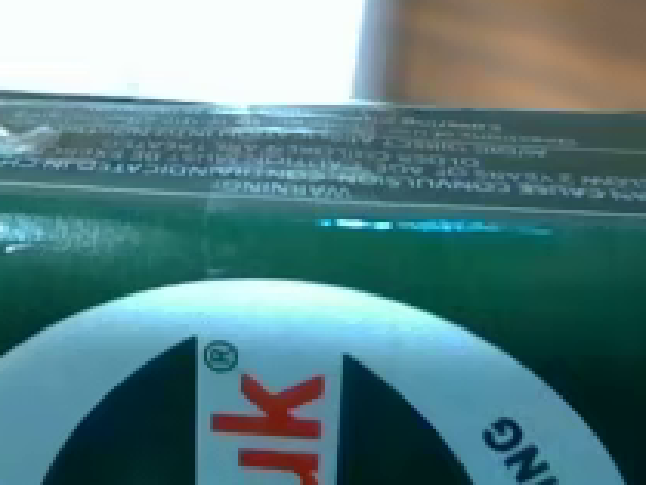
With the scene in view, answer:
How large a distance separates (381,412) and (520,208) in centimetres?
1.6

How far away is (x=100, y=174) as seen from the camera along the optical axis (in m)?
0.066

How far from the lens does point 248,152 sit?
0.071 meters

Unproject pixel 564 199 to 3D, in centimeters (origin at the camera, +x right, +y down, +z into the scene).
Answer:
(1.6, -0.3, 6.6)

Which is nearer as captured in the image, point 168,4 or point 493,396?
point 493,396

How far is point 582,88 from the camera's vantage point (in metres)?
0.290

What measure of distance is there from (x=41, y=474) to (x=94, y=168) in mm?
22

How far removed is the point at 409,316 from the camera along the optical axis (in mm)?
65

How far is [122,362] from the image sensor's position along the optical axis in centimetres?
6.7

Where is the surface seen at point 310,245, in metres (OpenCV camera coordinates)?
(-0.001, 0.000, 0.063)

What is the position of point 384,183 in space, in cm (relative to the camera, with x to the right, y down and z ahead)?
(0.4, -0.4, 6.8)

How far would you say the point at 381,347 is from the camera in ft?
0.217

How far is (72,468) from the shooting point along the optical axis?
0.071m

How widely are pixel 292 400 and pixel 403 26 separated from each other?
0.245m

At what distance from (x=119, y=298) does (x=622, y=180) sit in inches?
1.38

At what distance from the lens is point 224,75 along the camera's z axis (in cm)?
30.7

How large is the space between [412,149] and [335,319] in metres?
0.016

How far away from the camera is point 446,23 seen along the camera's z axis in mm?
297
